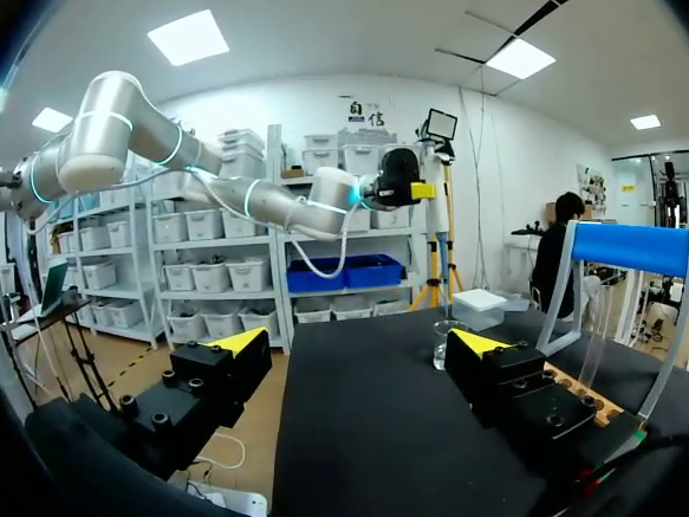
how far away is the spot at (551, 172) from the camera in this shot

roughly 247.3 centimeters

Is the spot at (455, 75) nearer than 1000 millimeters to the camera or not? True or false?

false

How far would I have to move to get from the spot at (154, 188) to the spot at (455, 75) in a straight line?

roughly 322.7 centimeters

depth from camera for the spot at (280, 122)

roughly 213.7 centimeters

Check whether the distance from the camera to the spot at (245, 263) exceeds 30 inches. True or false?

true

